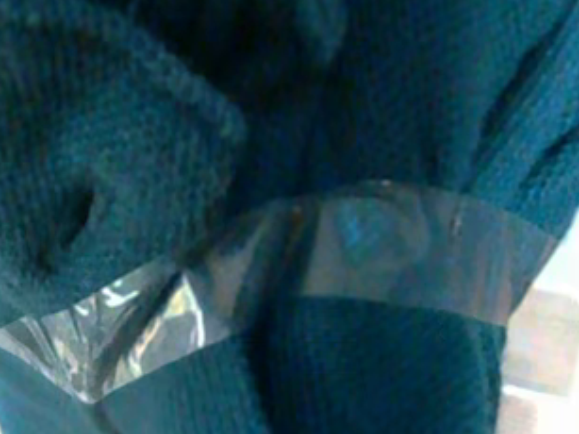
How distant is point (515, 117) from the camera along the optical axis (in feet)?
0.345

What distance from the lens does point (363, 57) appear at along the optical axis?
92mm

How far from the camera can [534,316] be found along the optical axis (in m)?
0.394

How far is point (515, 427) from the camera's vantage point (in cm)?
37.6

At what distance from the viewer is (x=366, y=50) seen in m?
0.092

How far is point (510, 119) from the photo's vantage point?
0.344 feet

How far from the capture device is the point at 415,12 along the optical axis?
9.2 cm
